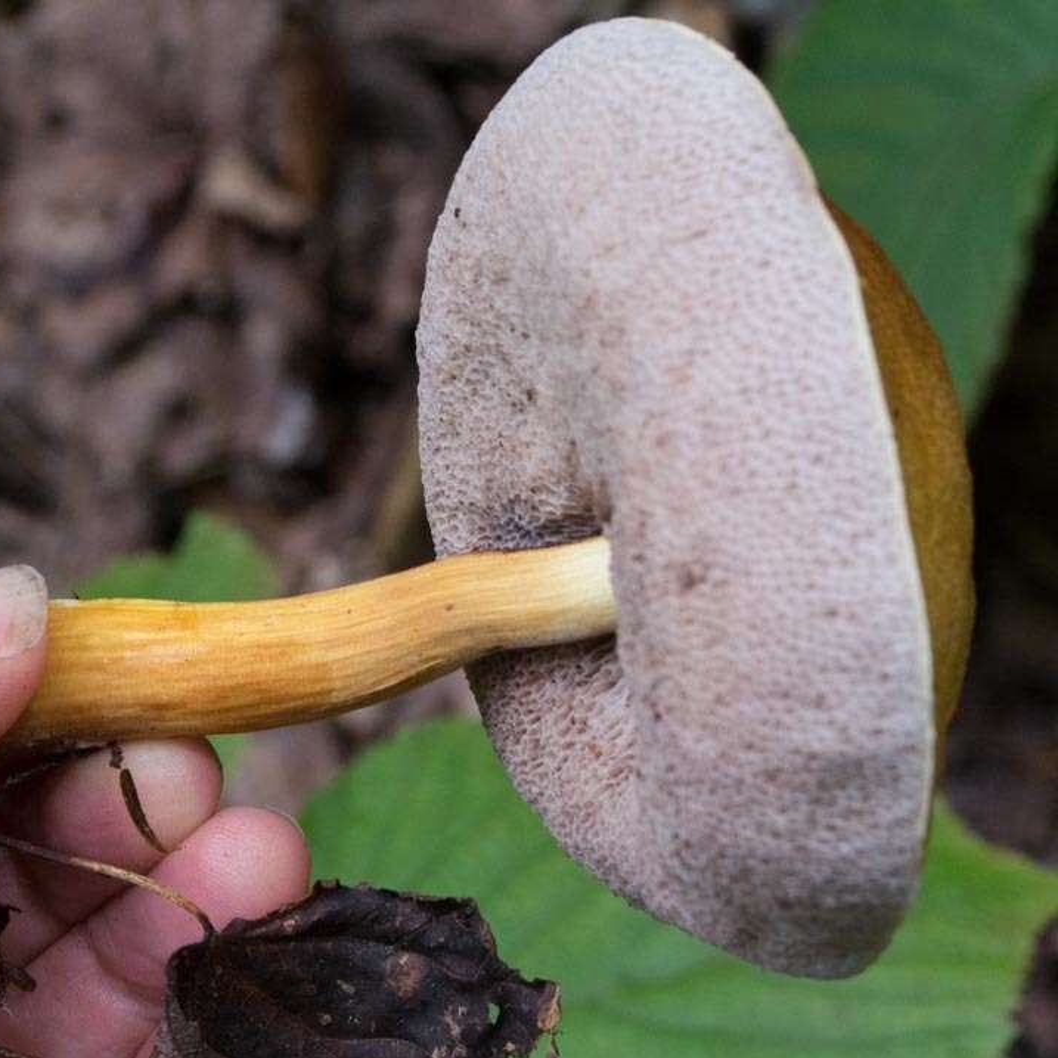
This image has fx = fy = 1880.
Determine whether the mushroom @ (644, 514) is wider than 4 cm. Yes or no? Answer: yes
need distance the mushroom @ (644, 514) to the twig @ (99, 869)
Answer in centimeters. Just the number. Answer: 6.7
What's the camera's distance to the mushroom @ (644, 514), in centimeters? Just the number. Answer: 15.0
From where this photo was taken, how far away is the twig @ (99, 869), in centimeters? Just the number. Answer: 18.4
